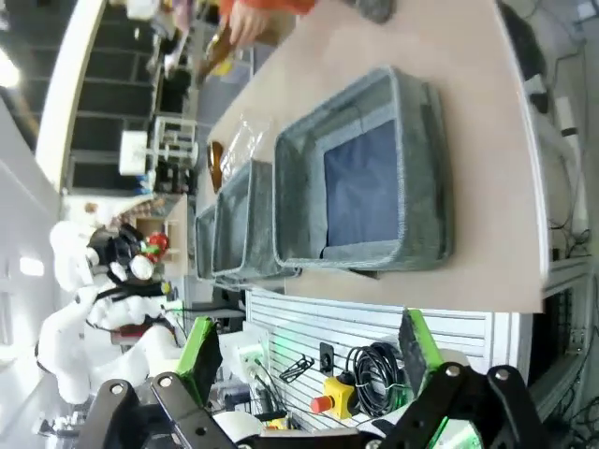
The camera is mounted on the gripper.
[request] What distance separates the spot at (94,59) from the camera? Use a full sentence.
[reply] The estimated depth of the spot at (94,59) from the camera is 4743mm.
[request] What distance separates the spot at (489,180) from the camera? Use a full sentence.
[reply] The estimated depth of the spot at (489,180) from the camera is 314mm.
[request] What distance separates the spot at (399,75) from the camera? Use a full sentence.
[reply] The estimated depth of the spot at (399,75) from the camera is 327mm.
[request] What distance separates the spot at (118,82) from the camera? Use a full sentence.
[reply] The estimated depth of the spot at (118,82) from the camera is 5122mm.
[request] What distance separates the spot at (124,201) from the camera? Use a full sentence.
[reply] The estimated depth of the spot at (124,201) from the camera is 5469mm.
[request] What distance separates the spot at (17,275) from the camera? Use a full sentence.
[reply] The estimated depth of the spot at (17,275) from the camera is 2899mm.
